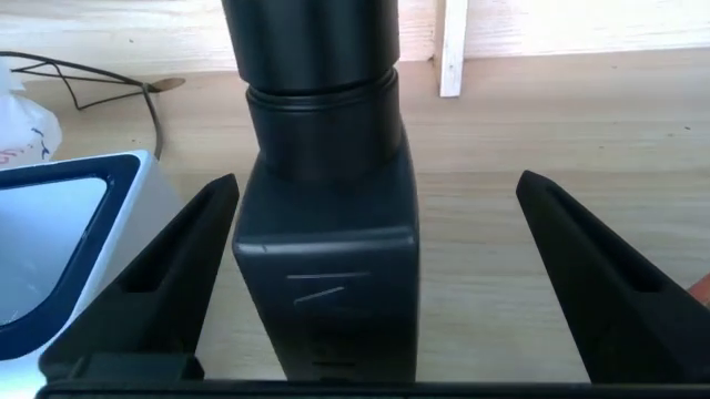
Need depth of the black bottle at (327, 222) from the camera.
6.6 centimeters.

Find the distance between the surface at (79, 183) and the camera.
15.9 centimeters.

what is distance of the surface at (82, 151) to the camera
33.7 centimeters.

Judging from the image, how far is the black bottle at (327, 222) from the surface at (444, 80)?
28.7 centimeters.

quick check: the surface at (444, 80) or the surface at (530, 285) closer to cam?
The surface at (530, 285).

